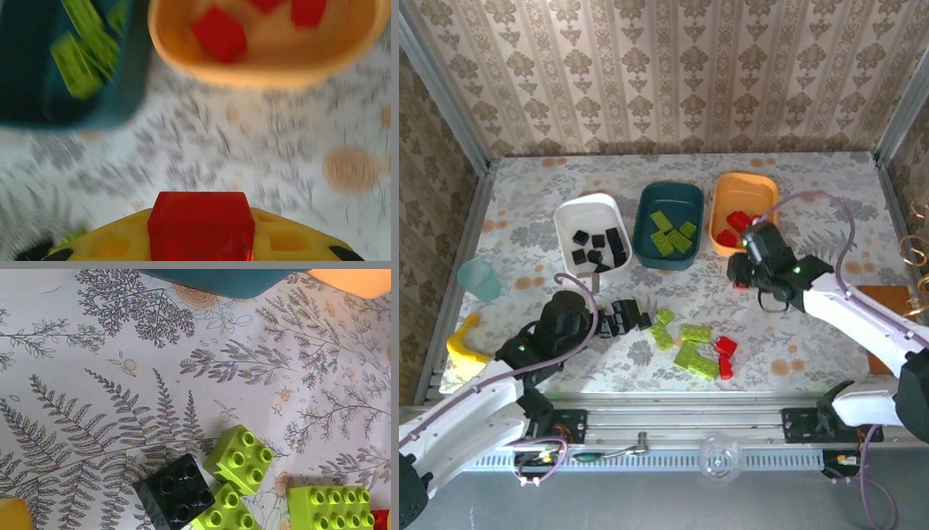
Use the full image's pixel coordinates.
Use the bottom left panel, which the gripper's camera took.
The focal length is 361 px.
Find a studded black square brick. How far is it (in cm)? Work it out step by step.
Pixel: (176, 493)
Endpoints: (146, 512), (204, 480)
Apparent size = √((204 − 146)² + (512 − 480)²) = 66 px
Actual size ≈ 3.5 cm
Depth = focal length × actual size ÷ apparent size = 361 × 3.5 ÷ 66 = 19.1 cm
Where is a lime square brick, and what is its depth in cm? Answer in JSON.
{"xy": [240, 457], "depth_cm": 21.6}
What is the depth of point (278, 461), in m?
0.259
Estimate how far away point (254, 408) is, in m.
0.265
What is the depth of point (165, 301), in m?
0.256
